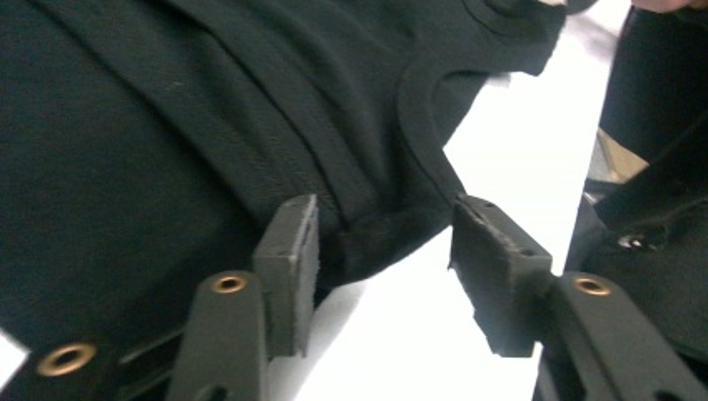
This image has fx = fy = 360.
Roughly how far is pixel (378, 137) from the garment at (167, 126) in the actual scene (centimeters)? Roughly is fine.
approx. 8cm

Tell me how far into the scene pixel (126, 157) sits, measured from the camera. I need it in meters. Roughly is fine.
approx. 0.11m

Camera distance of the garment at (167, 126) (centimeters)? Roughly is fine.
approx. 12cm

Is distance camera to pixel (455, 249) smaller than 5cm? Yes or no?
no

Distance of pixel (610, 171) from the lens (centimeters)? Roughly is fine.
approx. 156cm

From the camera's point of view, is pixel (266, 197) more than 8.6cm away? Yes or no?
yes

